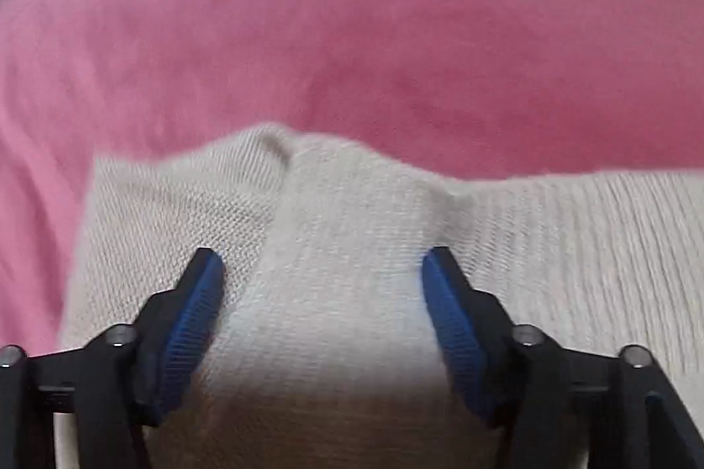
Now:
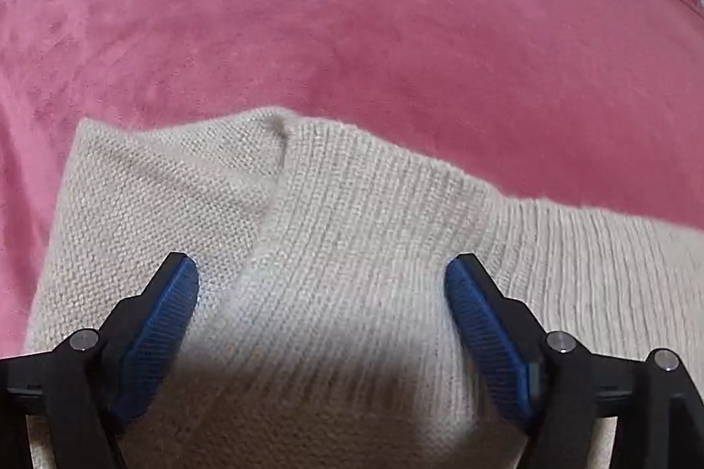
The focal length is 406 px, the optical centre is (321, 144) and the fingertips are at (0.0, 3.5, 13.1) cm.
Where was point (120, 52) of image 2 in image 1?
[127, 94]
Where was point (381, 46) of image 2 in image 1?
[378, 47]
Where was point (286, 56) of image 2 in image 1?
[284, 73]
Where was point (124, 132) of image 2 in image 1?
[137, 165]
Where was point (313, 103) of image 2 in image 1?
[313, 112]
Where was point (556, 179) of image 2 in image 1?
[567, 146]
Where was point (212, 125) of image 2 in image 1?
[218, 147]
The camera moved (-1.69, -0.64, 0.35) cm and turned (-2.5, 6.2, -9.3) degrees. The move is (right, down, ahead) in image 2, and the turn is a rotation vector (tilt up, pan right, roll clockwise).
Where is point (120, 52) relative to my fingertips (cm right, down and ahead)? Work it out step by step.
Same point in image 1: (127, 94)
Lens distortion: too large to triangulate
Depth ≈ 18.1 cm
Right of the camera ≈ -10.0 cm
Down from the camera ≈ -4.6 cm
Offset = (right, down, depth) - fingertips = (-10.0, -4.6, 18.1) - (0.0, 3.5, 13.1) = (-10.0, -8.1, 5.0) cm
Between the fingers? no
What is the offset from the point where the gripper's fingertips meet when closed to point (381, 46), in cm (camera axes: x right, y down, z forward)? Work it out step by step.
Same point in image 1: (378, 47)
Lens distortion: small
Without the rotation = (378, 47) rotated by (2.5, -6.2, 9.3) degrees = (351, 36)
Parallax in x = 351 - 381 = -30 px
Pixels from centre = 351 - 321 = 30 px
Depth = (focal length * move right - pixels from centre * move ahead) / parallax = (406 * (-1.69) - 30 * 0.35) / (-30) = (-686.14 - 10.5) / (-30) = -696.64 / (-30) = 23.2 cm
Right of the camera ≈ 3.6 cm
Down from the camera ≈ -5.8 cm
Offset = (right, down, depth) - fingertips = (3.6, -5.8, 23.2) - (0.0, 3.5, 13.1) = (3.6, -9.3, 10.1) cm
Between the fingers? no
